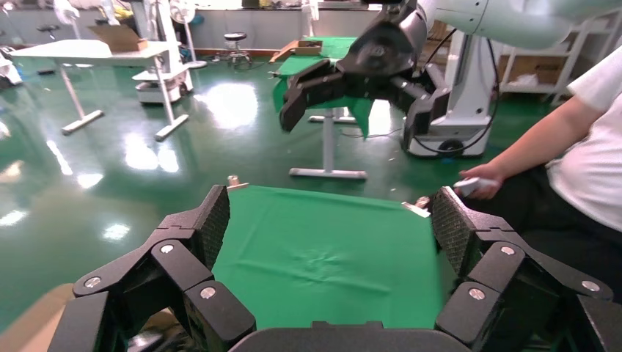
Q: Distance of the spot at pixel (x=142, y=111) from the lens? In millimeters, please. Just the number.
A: 3585
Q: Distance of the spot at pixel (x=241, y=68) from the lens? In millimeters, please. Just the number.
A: 4983
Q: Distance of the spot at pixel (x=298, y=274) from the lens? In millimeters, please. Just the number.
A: 699
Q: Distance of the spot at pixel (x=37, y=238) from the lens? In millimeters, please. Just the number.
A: 1954
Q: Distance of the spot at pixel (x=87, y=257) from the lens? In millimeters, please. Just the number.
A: 1830
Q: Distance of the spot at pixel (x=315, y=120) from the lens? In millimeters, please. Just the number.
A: 3322
